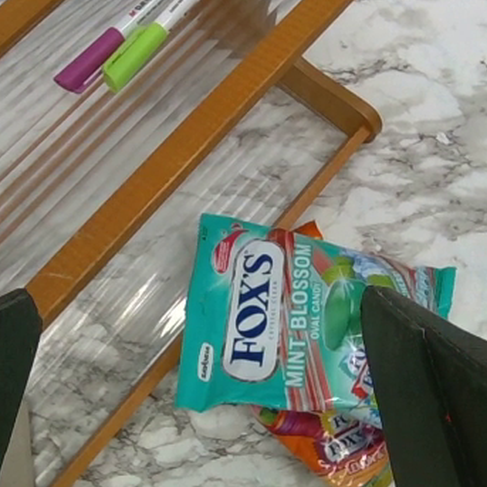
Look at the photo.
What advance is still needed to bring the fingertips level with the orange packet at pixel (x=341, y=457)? That'd be 2.9 cm.
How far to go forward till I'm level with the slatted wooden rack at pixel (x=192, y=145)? Approx. 12.6 cm.
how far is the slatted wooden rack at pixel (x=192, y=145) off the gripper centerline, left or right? Best guess: 0.8 cm left.
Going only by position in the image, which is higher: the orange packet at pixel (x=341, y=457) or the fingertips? The fingertips are higher in the image.
